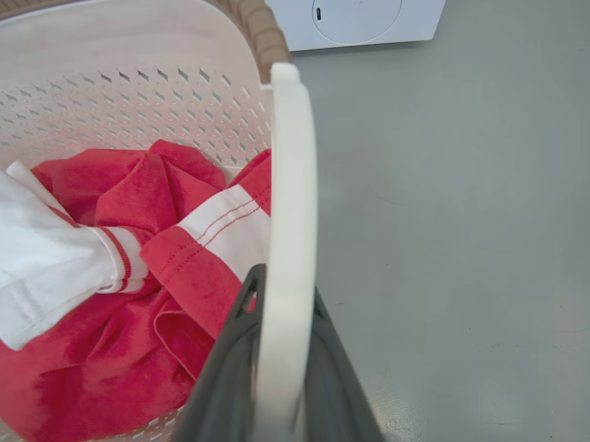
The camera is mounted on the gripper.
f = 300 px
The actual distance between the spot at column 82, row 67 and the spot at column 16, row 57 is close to 3.9 centimeters.
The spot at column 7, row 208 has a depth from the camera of 13.1 centimeters.
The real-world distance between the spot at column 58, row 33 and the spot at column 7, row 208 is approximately 11.3 centimeters.
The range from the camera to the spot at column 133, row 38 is 17.8 centimeters.
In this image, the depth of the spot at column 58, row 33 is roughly 17.4 centimeters.
